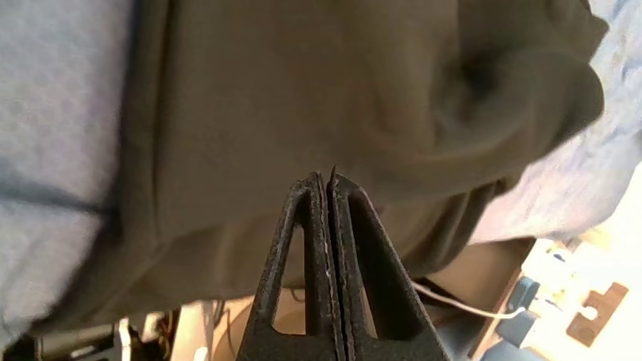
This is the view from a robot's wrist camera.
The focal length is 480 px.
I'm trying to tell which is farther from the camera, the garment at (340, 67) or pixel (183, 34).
The garment at (340, 67).
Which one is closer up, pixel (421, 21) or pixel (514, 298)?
Pixel (421, 21).
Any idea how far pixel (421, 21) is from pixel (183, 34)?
5.5 in.
